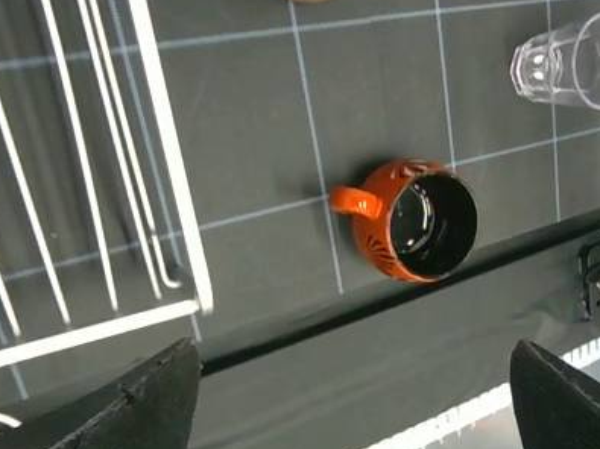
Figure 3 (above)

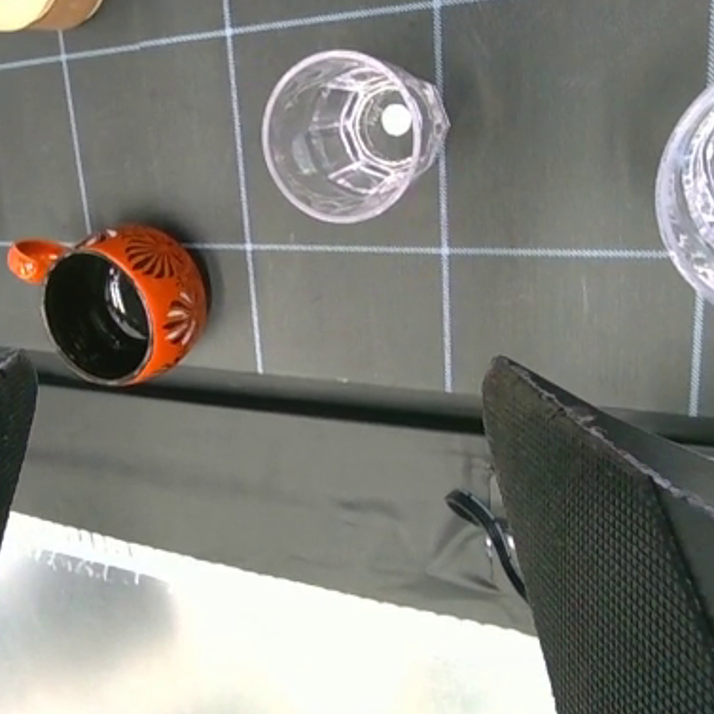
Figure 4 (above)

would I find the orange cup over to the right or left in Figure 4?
left

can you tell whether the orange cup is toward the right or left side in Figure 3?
right

